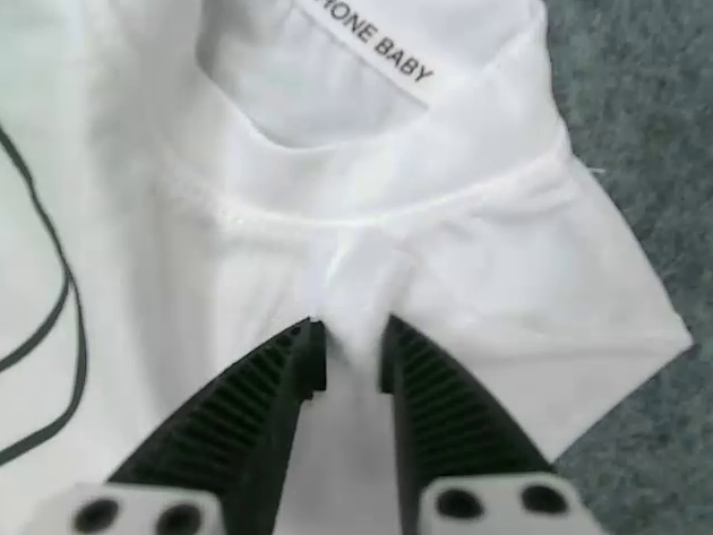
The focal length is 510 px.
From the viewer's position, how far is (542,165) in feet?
0.391

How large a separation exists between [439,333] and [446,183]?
0.036 metres

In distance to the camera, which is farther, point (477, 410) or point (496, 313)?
point (496, 313)

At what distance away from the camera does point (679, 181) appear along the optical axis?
0.125 m

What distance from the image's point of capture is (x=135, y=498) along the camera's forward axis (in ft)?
0.246

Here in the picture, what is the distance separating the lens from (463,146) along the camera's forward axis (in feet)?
0.391

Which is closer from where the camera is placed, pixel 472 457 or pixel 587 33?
pixel 472 457

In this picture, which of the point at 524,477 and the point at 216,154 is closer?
the point at 524,477

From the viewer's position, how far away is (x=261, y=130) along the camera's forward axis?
0.120m

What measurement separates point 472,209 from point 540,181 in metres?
0.017

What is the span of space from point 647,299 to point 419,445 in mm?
76

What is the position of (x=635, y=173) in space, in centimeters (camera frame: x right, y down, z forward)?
(6.7, -2.2, 12.4)

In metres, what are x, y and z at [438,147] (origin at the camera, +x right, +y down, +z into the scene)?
(0.019, -0.028, 0.120)

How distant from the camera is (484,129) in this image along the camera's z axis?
118 mm

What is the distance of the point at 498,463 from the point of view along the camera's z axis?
86 millimetres

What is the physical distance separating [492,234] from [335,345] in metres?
0.047

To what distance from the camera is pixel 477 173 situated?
4.75 inches
